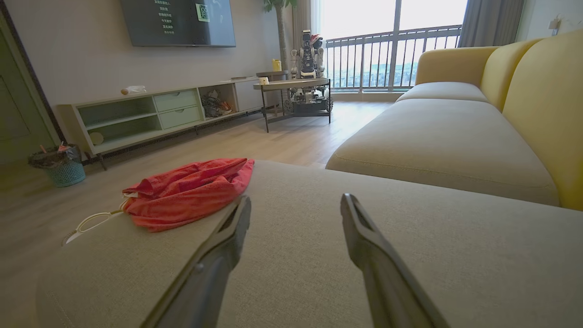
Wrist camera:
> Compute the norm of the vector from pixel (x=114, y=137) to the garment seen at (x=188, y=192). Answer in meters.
The real-world distance between pixel (x=114, y=137) and the garment seen at (x=188, y=192) is approximately 2.08 metres.
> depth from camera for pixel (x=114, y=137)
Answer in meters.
Along the camera's viewing axis, pixel (x=114, y=137) is 1.89 metres out.
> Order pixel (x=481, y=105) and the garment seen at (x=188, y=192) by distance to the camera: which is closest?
From the camera's viewpoint, the closer of pixel (x=481, y=105) and the garment seen at (x=188, y=192) is the garment seen at (x=188, y=192).
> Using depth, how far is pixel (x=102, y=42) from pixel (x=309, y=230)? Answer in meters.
The vector from pixel (x=102, y=42) to pixel (x=309, y=230) has a length of 2.53 metres.
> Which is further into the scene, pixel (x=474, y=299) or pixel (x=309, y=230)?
Of pixel (x=474, y=299) and pixel (x=309, y=230), the one sitting further away is pixel (x=309, y=230).
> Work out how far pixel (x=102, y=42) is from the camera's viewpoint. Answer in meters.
From the look of it, pixel (x=102, y=42) is 1.81 metres from the camera.
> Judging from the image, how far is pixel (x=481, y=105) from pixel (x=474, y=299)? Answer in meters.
Taking depth into account, pixel (x=481, y=105) and pixel (x=474, y=299) are 1.38 metres apart.
